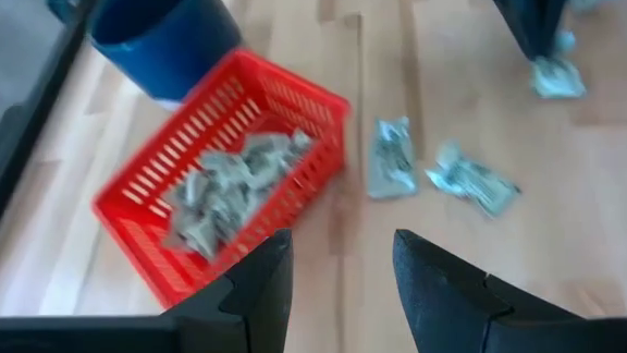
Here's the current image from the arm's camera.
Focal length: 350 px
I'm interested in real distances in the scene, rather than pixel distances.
the point at (444, 351)–the point at (324, 140) distance ... 143 mm
closer one (the point at (549, 150), the point at (385, 20)) ... the point at (549, 150)
more remote of the point at (35, 187) and the point at (548, 167) ... the point at (35, 187)
depth excess of the point at (324, 140) over the point at (444, 351) ... 129 mm
